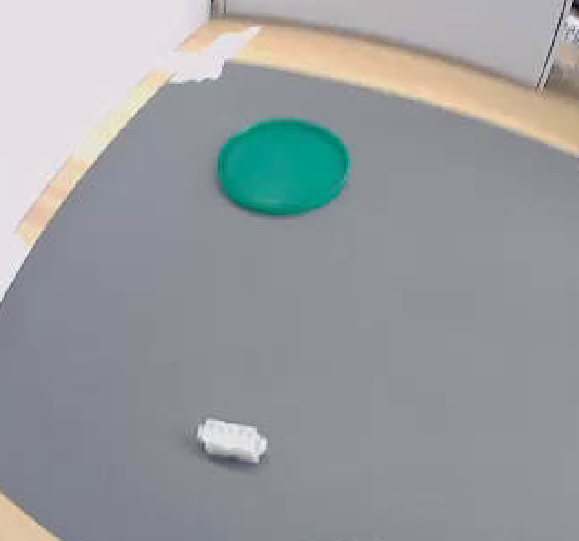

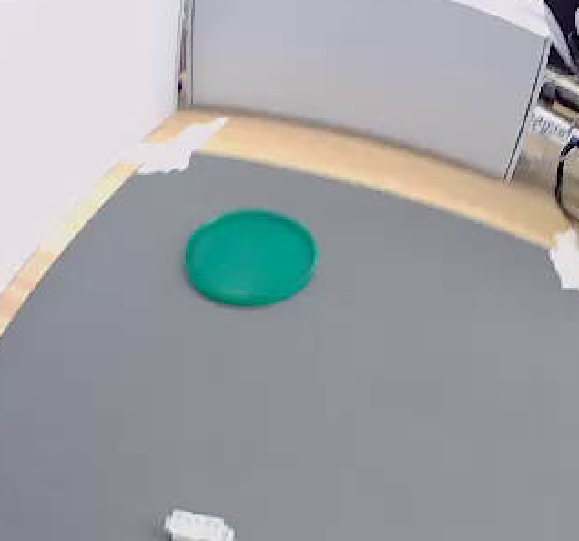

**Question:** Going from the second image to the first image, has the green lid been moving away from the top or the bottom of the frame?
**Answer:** the bottom

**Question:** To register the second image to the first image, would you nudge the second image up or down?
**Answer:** up

